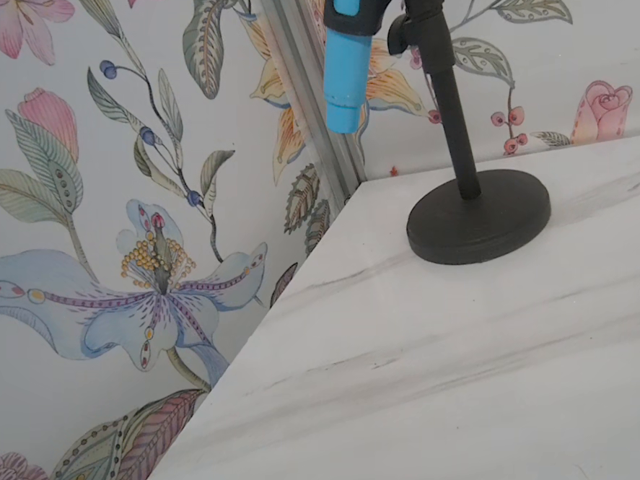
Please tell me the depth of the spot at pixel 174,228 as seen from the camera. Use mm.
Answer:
About 395 mm from the camera.
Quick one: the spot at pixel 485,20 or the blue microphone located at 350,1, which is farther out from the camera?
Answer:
The spot at pixel 485,20 is more distant.
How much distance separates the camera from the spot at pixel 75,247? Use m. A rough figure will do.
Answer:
0.33 m, roughly.
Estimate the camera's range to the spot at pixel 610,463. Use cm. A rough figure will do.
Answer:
18 cm, roughly.
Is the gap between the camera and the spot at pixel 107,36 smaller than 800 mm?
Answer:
yep
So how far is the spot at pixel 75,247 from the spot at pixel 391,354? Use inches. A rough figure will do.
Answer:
Roughly 8 in in a straight line.
